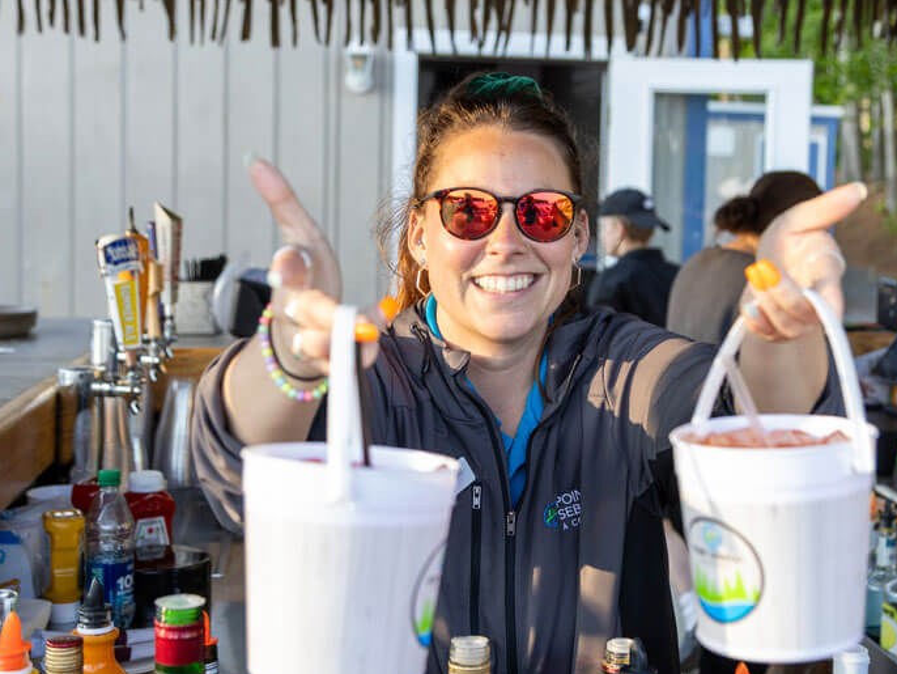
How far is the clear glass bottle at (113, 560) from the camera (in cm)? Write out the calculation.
Edge pixels: (115, 469), (115, 626)
True span ≈ 30.3 cm
Span in the image = 626 - 469 = 157 px
Focal length ≈ 1190 px
Depth = focal length * true span / span in the image = 1190 * 30.3 / 157 = 229.7 cm
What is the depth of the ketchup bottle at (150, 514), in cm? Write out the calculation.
Edge pixels: (144, 469), (161, 557)
True span ≈ 18.3 cm
Span in the image = sqrt((161 - 144)^2 + (557 - 469)^2) = 90 px
Depth = focal length * true span / span in the image = 1190 * 18.3 / 90 = 242.0 cm
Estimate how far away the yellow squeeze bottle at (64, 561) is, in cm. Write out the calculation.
Edge pixels: (64, 509), (64, 629)
True span ≈ 23.7 cm
Span in the image = 629 - 509 = 120 px
Depth = focal length * true span / span in the image = 1190 * 23.7 / 120 = 235.0 cm
